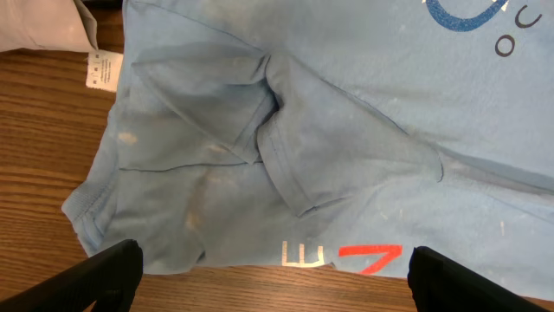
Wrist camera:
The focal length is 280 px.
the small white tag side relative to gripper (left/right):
left
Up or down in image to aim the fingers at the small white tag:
up
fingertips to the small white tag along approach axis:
13.2 cm
